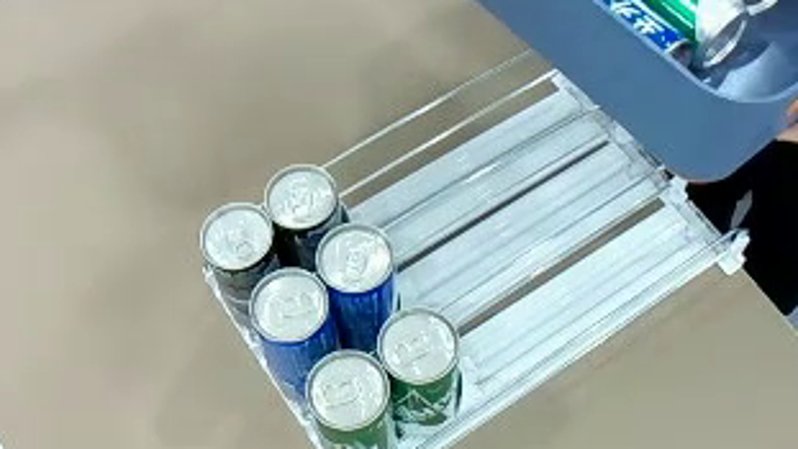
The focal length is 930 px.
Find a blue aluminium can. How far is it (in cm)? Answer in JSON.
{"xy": [352, 255], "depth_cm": 59.7}
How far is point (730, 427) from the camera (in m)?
0.713
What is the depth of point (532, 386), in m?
0.714
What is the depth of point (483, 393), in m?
0.709
